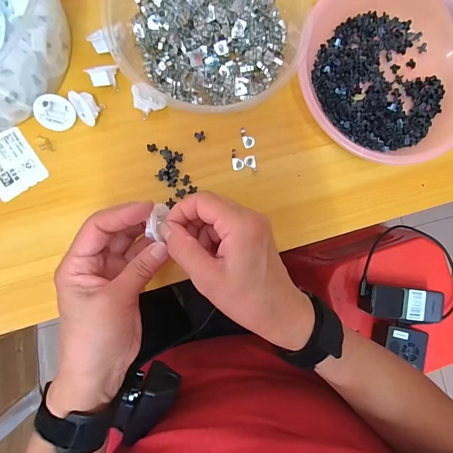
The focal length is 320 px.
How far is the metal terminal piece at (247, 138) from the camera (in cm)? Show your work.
Edge pixels: (244, 128), (249, 149)
Physical size: about 2.2 cm
Size in pixels = sqrt((249 - 244)^2 + (149 - 128)^2) = 22 px
Depth = focal length * physical size / size in pixels = 320 * 2.2 / 22 = 32.0 cm
